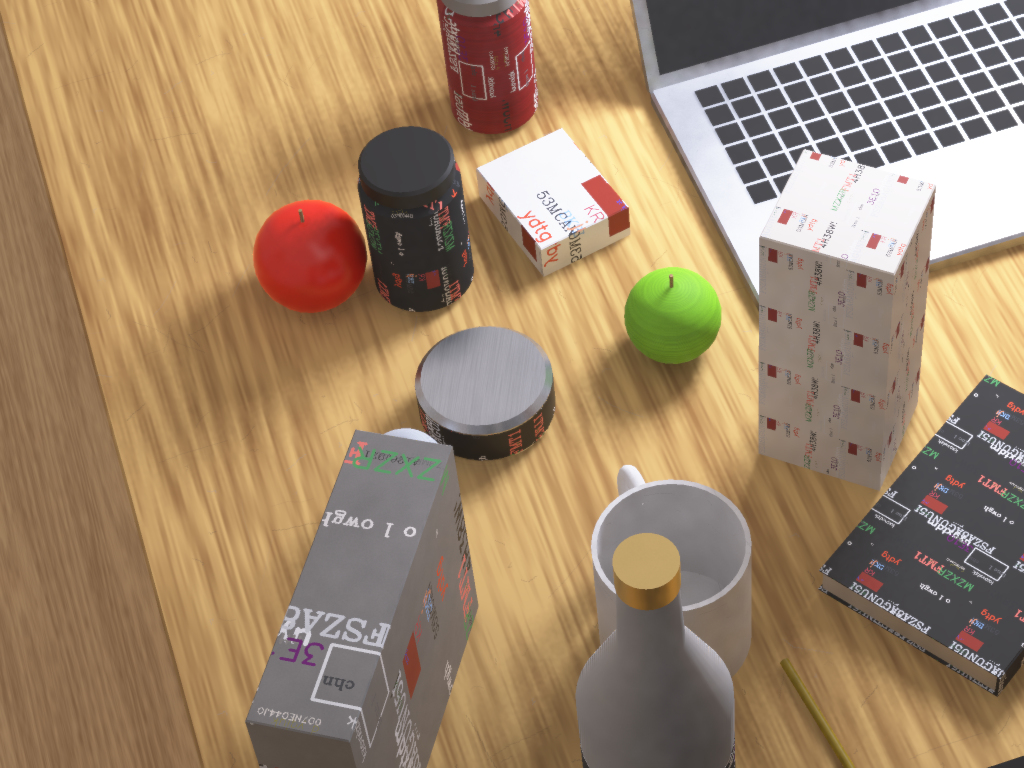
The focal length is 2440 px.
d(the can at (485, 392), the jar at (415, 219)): 0.12 m
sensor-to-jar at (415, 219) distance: 1.50 m
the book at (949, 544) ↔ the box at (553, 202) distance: 0.36 m
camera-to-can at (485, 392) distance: 1.48 m
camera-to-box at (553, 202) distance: 1.58 m
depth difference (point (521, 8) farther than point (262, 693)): 0.37 m
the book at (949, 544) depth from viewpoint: 1.41 m
